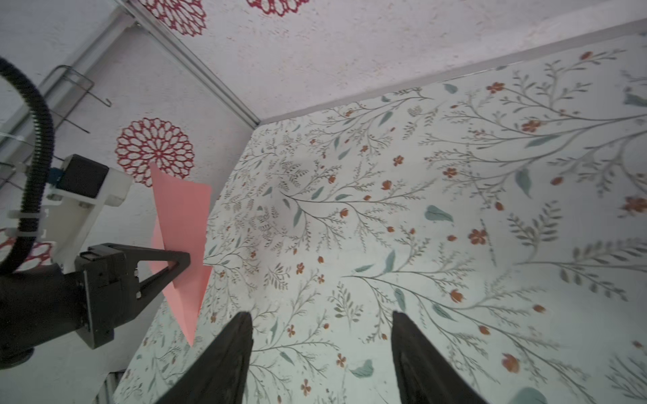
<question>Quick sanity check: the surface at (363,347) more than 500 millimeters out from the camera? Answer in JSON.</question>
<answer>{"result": false}</answer>
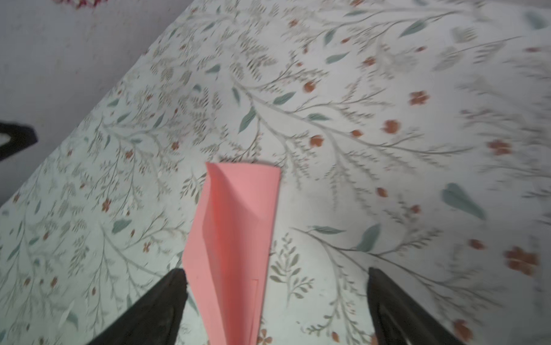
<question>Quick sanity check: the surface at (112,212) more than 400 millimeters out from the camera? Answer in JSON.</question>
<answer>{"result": false}</answer>
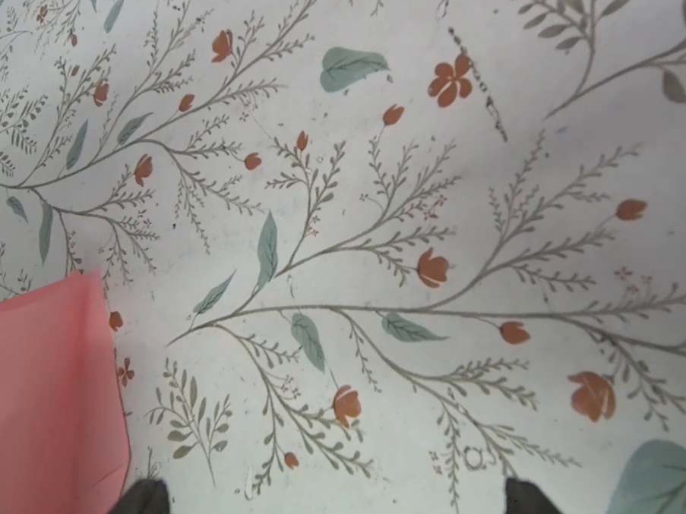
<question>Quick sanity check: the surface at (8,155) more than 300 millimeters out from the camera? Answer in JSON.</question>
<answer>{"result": true}</answer>
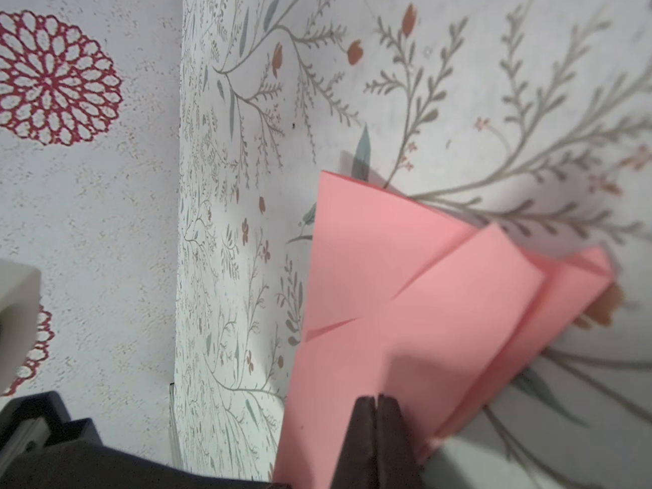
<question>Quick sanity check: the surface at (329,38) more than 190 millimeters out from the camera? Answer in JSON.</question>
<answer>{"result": false}</answer>
